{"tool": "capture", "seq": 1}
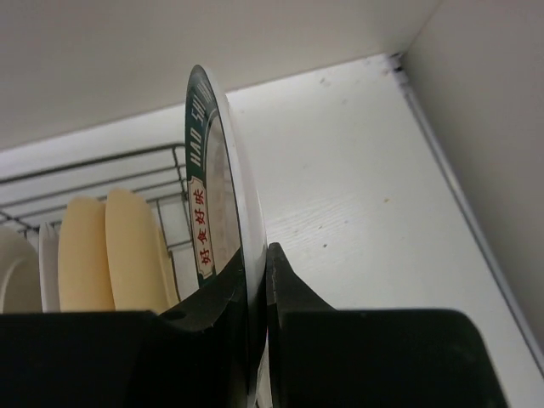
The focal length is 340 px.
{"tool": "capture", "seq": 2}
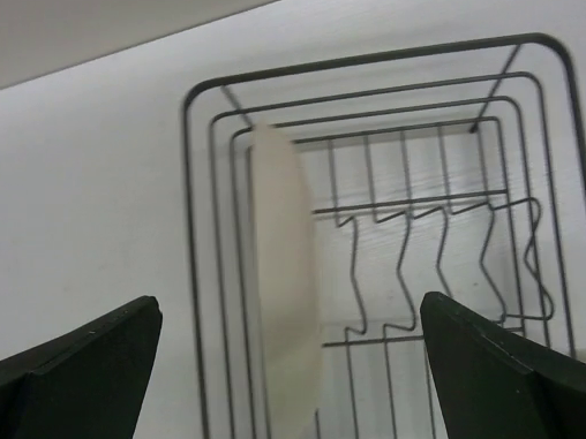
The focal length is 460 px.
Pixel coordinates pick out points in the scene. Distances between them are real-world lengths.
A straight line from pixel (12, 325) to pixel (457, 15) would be 19.5 in long.
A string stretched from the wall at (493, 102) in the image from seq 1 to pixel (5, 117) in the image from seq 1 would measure 22.6 in.
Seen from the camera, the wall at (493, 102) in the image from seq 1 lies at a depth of 16.3 in.
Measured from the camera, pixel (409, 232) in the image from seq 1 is 17.4 in away.
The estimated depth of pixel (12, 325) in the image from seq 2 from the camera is 16.9 in.
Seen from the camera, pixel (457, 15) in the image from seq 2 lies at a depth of 15.7 in.
